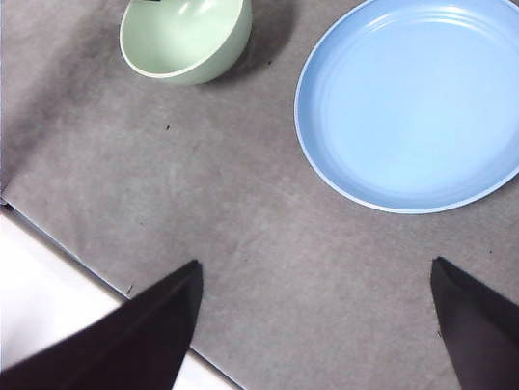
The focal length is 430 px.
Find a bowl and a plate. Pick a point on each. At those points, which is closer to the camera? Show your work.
Bowl: pixel (188, 20), depth ~ 45.4 cm
Plate: pixel (426, 97), depth ~ 35.8 cm
Comparison: 35.8 < 45.4
Closer: plate
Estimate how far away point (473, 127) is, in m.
0.34
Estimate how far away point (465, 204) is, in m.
0.30
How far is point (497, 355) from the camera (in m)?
0.09
